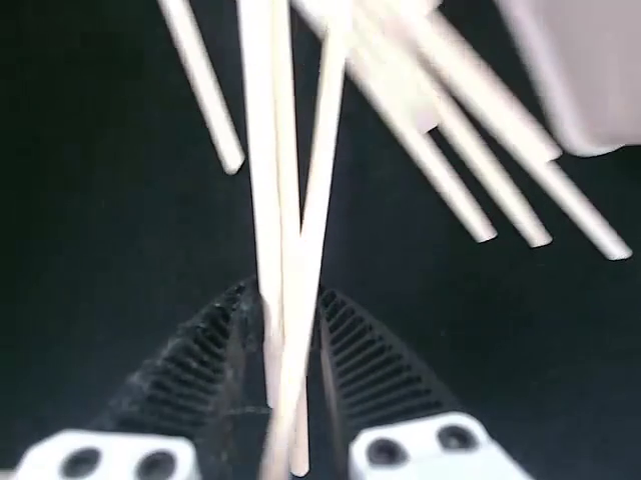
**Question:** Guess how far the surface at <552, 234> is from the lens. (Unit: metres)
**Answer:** 0.201 m

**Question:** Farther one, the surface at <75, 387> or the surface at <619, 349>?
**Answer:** the surface at <619, 349>

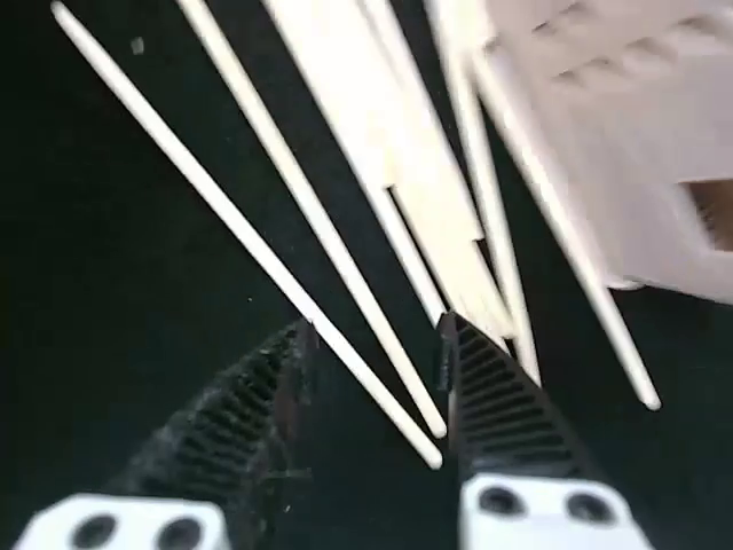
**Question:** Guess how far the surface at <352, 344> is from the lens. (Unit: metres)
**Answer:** 0.187 m

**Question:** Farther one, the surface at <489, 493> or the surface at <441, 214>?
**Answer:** the surface at <441, 214>

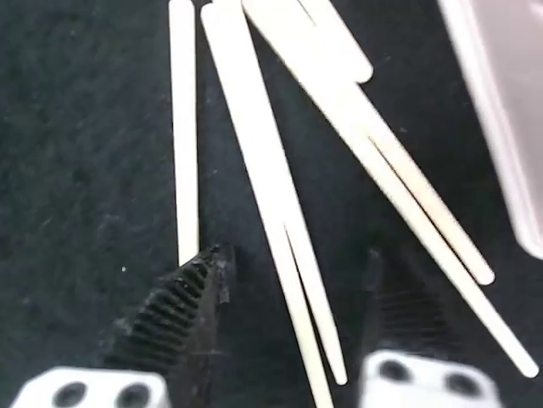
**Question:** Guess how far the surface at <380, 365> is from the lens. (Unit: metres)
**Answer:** 0.077 m

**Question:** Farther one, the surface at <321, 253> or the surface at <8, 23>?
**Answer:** the surface at <321, 253>

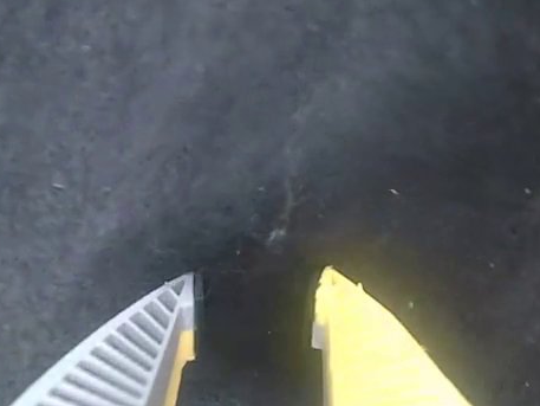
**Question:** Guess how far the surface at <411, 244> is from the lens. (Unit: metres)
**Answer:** 0.099 m

